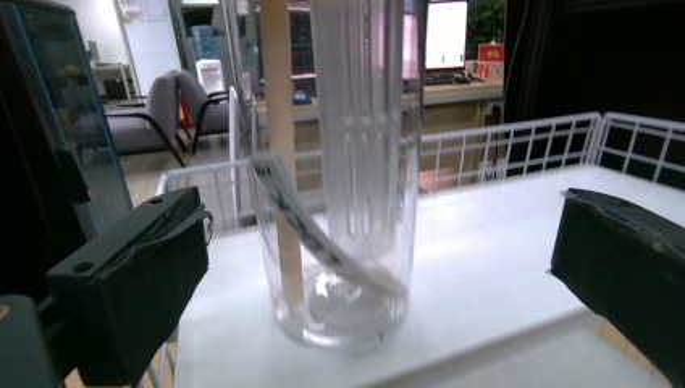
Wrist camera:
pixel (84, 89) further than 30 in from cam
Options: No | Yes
Yes
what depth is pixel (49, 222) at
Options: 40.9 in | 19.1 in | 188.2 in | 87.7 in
40.9 in
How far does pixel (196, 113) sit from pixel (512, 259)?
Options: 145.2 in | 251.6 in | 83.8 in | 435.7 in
145.2 in
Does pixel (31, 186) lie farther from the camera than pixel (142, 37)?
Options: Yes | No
No
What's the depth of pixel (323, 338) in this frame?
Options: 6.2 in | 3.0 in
6.2 in
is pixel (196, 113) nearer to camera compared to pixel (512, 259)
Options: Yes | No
No
